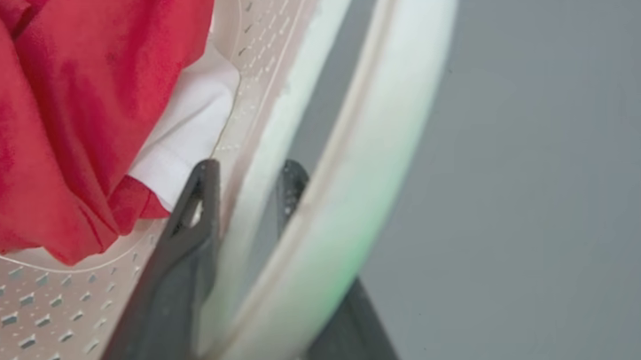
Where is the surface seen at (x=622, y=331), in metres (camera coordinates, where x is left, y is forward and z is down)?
(-0.263, 0.437, 0.132)

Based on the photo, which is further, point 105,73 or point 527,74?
point 527,74

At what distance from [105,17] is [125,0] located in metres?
0.013

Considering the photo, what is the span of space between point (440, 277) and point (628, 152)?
0.816 feet

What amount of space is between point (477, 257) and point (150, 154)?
305 mm

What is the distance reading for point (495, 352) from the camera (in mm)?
418

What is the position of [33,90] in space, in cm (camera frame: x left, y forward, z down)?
(12.3, 16.8, -3.8)

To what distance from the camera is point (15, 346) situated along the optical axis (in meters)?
0.138

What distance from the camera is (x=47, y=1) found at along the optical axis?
0.588 feet

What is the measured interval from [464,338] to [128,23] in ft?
1.220

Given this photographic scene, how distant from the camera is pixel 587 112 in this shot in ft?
1.585

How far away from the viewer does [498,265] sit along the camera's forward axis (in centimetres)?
40.9

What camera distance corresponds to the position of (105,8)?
17.9 centimetres

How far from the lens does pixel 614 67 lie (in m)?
0.495

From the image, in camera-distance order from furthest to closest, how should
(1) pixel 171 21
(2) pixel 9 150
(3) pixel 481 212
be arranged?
(3) pixel 481 212
(1) pixel 171 21
(2) pixel 9 150

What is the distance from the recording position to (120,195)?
0.637 ft

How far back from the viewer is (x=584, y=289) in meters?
0.430

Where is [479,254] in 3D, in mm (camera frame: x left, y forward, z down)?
(-132, 406, 63)

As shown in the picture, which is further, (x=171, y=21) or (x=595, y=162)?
(x=595, y=162)

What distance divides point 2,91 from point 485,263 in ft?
1.251

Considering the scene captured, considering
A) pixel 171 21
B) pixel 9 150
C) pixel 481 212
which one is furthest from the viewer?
pixel 481 212

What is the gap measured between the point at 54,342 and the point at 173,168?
0.292ft
